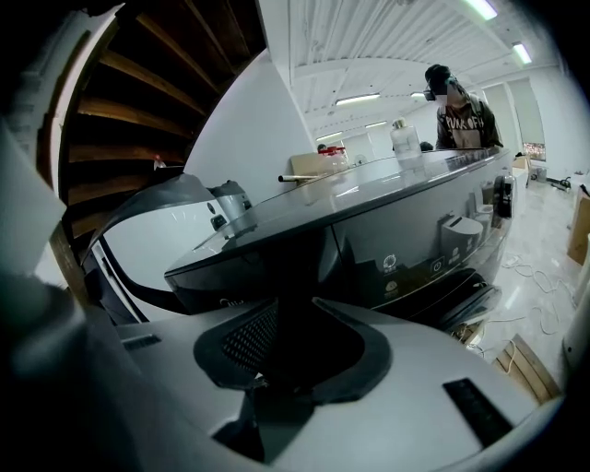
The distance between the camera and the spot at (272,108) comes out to 117 cm.
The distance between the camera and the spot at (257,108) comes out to 115 cm.
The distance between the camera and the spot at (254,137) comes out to 126 cm.
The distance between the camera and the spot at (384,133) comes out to 385 cm.
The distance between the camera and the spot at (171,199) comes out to 31 cm.
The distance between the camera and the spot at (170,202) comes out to 31 cm.
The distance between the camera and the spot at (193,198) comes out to 40 cm.
